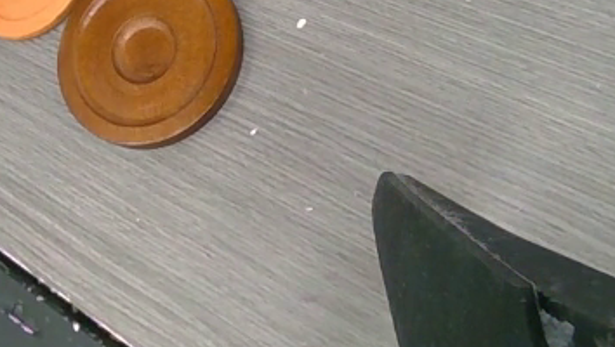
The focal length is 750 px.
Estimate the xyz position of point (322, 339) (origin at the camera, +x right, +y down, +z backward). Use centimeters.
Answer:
(0.5, 7.7, -36.5)

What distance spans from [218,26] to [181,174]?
0.08 m

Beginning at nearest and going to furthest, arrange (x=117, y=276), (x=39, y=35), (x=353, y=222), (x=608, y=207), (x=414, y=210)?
1. (x=414, y=210)
2. (x=608, y=207)
3. (x=353, y=222)
4. (x=117, y=276)
5. (x=39, y=35)

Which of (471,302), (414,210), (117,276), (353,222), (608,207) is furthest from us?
(117,276)

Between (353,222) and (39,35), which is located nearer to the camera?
(353,222)

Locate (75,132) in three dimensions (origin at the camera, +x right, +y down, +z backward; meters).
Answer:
(-0.132, -0.023, -0.414)

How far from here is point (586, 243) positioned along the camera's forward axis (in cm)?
34.6

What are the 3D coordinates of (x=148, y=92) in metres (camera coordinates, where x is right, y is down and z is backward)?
(-0.086, -0.043, -0.397)

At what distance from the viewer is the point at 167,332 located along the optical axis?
38.3cm

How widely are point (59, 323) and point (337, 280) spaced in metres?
0.15

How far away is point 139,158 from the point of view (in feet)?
1.32

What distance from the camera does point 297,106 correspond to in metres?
0.39

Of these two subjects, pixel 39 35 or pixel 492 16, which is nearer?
pixel 492 16

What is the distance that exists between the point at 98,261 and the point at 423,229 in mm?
305

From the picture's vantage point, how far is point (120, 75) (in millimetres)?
404

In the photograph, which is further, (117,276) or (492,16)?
(117,276)

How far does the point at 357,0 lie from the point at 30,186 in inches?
8.26

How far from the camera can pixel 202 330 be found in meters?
0.38

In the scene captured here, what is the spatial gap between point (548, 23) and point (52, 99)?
0.872 feet

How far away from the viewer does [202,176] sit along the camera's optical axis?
1.287 feet

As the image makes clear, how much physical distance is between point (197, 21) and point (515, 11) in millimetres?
158

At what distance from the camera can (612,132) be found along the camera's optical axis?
351 millimetres

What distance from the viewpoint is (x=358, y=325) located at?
1.188ft
